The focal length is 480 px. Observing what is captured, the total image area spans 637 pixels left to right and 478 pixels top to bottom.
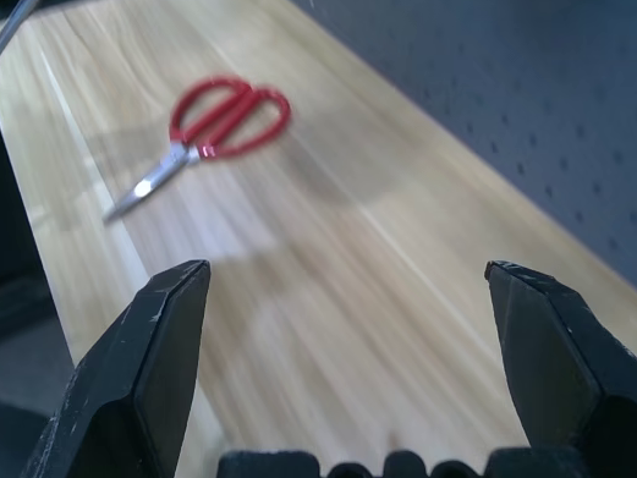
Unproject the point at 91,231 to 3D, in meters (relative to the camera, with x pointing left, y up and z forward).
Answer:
(0.146, 0.005, 0.307)

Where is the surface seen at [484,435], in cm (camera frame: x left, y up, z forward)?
(-7.7, -9.1, 22.0)

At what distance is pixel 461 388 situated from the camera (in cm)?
23.4

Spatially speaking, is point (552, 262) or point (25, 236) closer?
point (552, 262)

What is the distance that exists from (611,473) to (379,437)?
6.10 inches

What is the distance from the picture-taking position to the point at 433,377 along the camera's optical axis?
0.239 metres

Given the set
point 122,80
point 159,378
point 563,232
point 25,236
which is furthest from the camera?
point 25,236

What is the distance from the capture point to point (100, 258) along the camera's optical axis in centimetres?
29.3

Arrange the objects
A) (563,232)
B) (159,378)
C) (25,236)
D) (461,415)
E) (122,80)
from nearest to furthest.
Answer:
(159,378) < (461,415) < (563,232) < (122,80) < (25,236)

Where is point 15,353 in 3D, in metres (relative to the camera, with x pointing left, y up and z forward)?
(0.562, -0.213, 0.873)

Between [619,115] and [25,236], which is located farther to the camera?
[25,236]

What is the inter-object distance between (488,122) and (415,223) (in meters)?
0.079

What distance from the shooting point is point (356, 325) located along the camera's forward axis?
25.8 centimetres

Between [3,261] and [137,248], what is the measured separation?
824mm

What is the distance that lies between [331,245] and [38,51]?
1.156ft

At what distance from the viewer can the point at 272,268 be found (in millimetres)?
285

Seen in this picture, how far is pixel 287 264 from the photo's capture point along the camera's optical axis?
286mm

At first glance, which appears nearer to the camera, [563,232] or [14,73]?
[563,232]

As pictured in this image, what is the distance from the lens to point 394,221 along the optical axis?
1.001ft

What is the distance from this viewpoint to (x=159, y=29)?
0.464 metres

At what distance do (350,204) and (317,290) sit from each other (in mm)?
70

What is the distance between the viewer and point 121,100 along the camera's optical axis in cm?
39.6

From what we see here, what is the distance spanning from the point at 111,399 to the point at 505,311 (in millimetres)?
87
